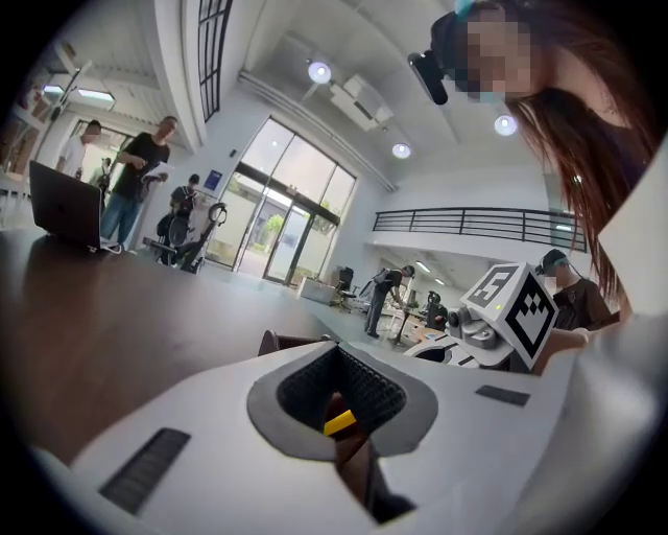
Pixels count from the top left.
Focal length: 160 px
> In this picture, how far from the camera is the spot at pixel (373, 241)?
17.7 feet
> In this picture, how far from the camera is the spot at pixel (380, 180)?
16.9 feet
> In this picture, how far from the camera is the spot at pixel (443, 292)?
20.7 feet
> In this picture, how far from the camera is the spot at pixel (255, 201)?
12.1 feet
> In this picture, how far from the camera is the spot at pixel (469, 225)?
10.3 feet
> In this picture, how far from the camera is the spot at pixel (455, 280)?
18.9 feet
